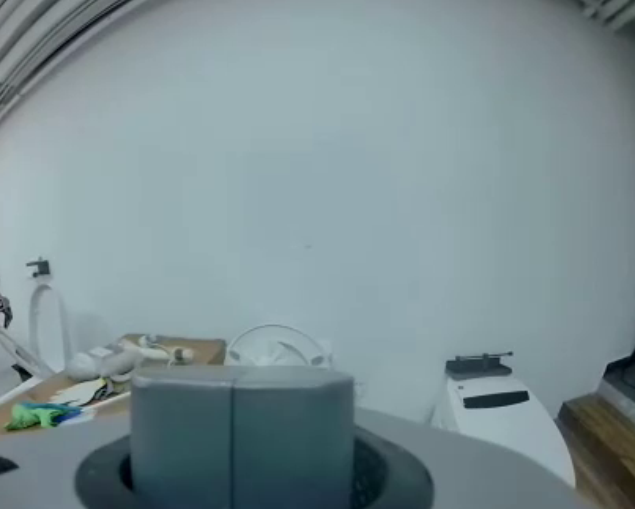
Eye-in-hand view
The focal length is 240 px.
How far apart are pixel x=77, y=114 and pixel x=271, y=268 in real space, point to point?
The distance is about 146.6 centimeters.
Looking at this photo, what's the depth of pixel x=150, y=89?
Approximately 84.5 centimeters.
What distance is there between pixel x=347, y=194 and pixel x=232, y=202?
43.5 centimeters
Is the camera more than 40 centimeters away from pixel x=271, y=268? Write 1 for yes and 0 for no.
1
